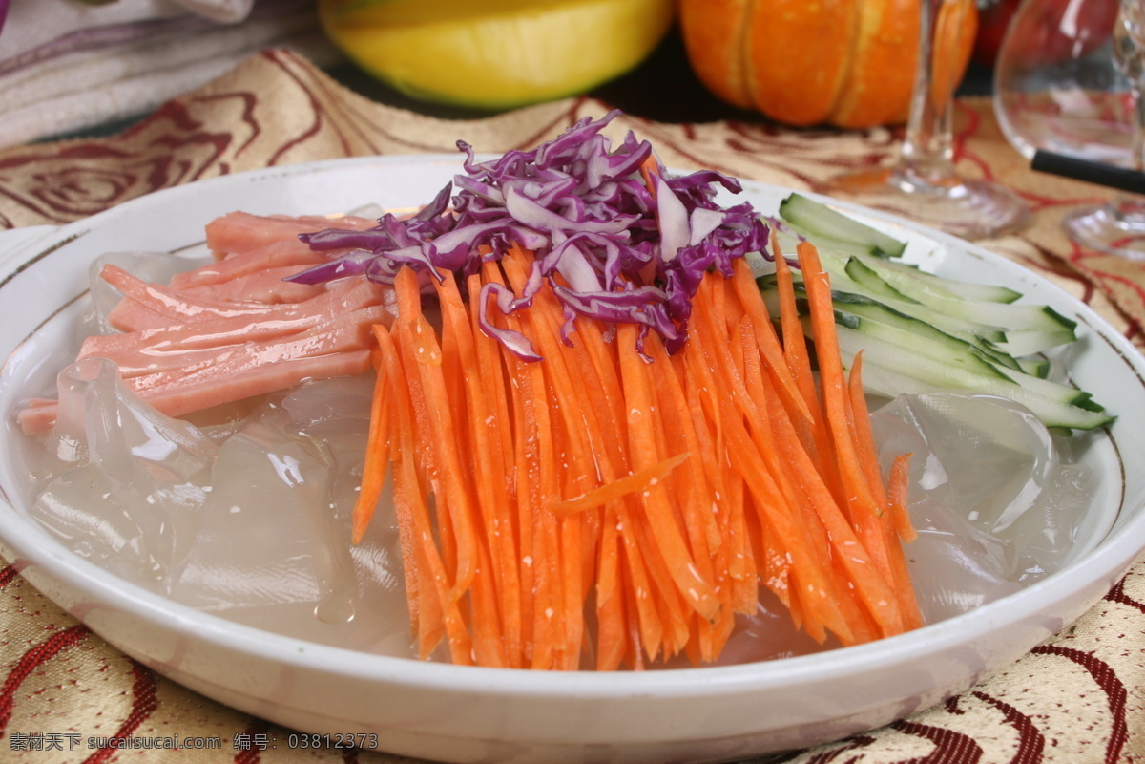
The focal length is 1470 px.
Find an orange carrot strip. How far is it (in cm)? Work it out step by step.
Pixel: (481, 489)
Opposite edges: (447, 273), (509, 665)
Apparent span = √((509 - 447)² + (665 - 273)²) = 397 px
Real span ≈ 7.7 cm
Depth = focal length · real span / apparent span = 1470 · 7.7 / 397 = 28.5 cm
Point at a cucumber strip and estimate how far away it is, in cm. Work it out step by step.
Pixel: (956, 379)
Opposite edges: (840, 350), (1112, 420)
Apparent span = √((1112 - 840)² + (420 - 350)²) = 281 px
Real span ≈ 6.6 cm
Depth = focal length · real span / apparent span = 1470 · 6.6 / 281 = 34.5 cm
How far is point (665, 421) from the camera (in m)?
0.30
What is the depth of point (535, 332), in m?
0.31
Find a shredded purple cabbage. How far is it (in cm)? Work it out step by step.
Pixel: (566, 235)
Opposite edges: (301, 239), (765, 231)
Apparent span = √((765 - 301)² + (239 - 231)²) = 464 px
Real span ≈ 10.5 cm
Depth = focal length · real span / apparent span = 1470 · 10.5 / 464 = 33.3 cm
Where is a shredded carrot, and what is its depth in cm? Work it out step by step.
Pixel: (628, 476)
Opposite edges: (366, 443), (903, 507)
Apparent span = √((903 - 366)² + (507 - 443)²) = 541 px
Real span ≈ 10.7 cm
Depth = focal length · real span / apparent span = 1470 · 10.7 / 541 = 29.1 cm
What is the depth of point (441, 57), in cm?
58.9
